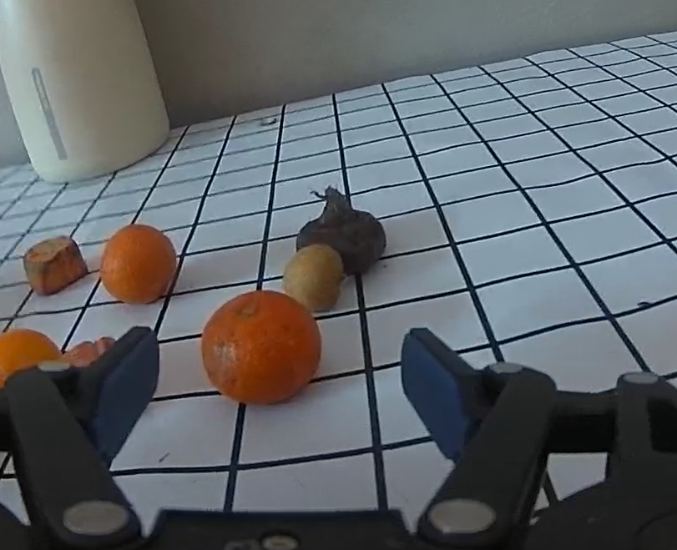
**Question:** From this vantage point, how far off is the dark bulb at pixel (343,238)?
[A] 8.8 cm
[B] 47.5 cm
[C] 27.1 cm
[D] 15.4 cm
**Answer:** [C] 27.1 cm

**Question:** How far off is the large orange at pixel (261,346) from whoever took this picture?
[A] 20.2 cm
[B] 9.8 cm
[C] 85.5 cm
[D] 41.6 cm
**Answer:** [A] 20.2 cm

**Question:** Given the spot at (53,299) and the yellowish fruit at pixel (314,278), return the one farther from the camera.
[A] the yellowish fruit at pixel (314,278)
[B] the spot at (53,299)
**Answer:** [B] the spot at (53,299)

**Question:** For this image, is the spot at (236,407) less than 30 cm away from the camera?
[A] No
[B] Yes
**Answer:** [B] Yes

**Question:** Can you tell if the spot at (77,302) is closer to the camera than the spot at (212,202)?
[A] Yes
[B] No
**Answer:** [A] Yes

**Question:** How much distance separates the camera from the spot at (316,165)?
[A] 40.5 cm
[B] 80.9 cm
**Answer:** [A] 40.5 cm

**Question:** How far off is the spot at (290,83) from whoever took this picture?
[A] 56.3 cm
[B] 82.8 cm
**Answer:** [A] 56.3 cm

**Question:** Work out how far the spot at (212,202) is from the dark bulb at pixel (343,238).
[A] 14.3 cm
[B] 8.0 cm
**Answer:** [A] 14.3 cm

